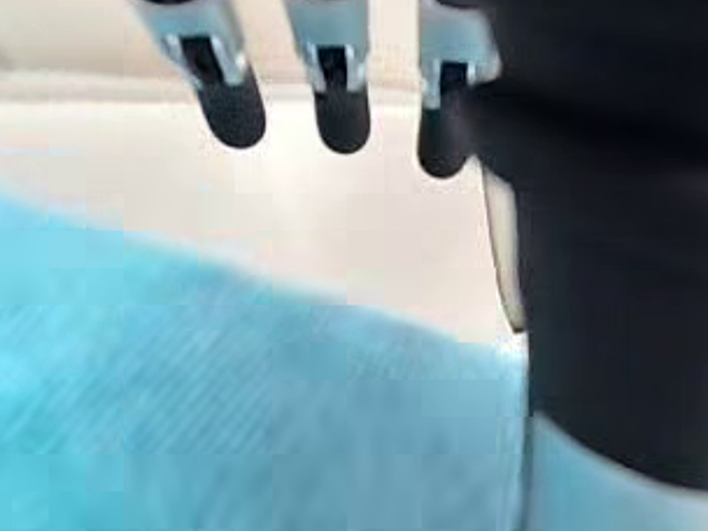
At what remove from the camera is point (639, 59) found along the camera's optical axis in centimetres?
4.5

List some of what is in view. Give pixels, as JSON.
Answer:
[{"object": "teal cloth", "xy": [29, 525]}]

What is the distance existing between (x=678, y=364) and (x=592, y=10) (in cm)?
2.8

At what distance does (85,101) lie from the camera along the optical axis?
0.747ft

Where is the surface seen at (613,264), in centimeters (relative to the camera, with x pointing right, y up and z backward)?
(2.0, 0.0, -5.2)

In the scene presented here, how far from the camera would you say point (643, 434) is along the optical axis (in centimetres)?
5.9

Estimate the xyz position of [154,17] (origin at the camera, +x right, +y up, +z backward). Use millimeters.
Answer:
(-34, 43, -129)

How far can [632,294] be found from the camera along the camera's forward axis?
0.05 m

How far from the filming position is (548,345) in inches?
2.43

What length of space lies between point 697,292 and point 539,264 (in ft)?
0.04

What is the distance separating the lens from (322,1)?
0.14 metres

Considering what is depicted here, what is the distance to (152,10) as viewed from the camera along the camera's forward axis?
4.93 inches

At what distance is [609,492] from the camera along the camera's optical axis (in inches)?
2.51
